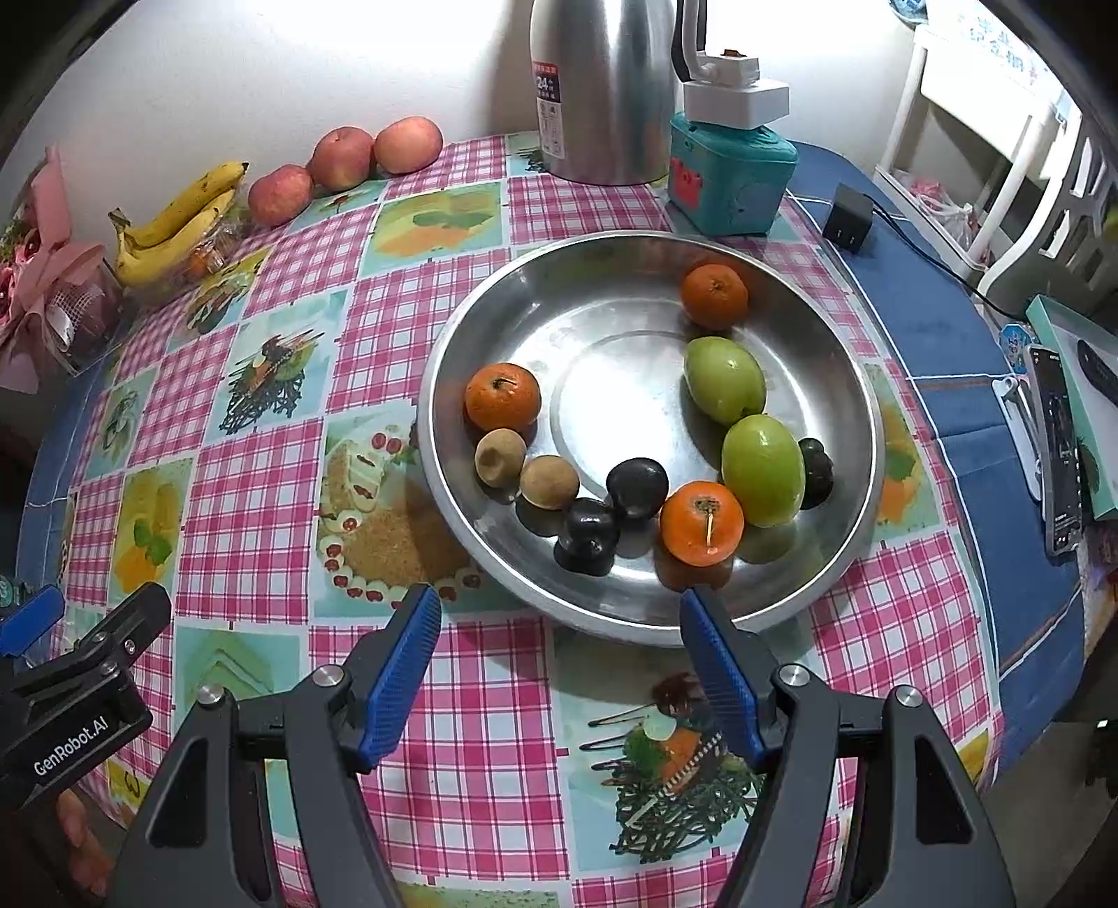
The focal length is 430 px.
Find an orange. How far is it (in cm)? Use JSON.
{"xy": [700, 518], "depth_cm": 16.5}
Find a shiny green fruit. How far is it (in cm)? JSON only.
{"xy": [724, 376], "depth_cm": 18.6}
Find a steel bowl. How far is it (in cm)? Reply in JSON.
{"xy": [587, 313], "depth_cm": 24.6}
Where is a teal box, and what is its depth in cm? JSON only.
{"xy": [727, 178], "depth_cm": 22.2}
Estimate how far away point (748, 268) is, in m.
0.221
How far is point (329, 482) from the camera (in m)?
0.217
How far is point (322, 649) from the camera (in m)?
0.181
